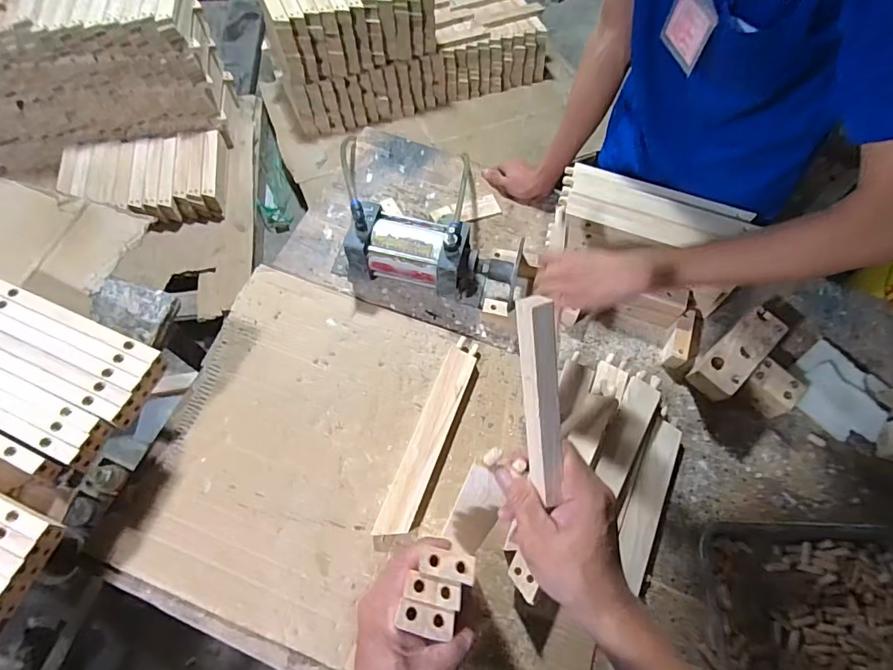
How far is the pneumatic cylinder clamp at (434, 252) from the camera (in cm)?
80.1
